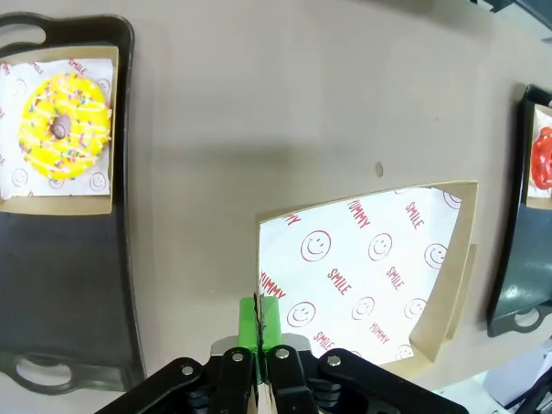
In terms of distance to the camera, between the spot at <463, 313> and the spot at <80, 41> the larger belongs to the spot at <463, 313>.
In terms of distance to the camera, between the spot at <364, 255> and the spot at <94, 111> the larger belongs to the spot at <94, 111>.
In terms of distance to the camera, between the spot at <474, 102> and the spot at <88, 106> the larger belongs to the spot at <474, 102>.
The distance from the camera to the spot at <79, 85> is 9.1 in.
The vector from the spot at <80, 41> to the spot at <463, 313> has a length of 23.5 in.
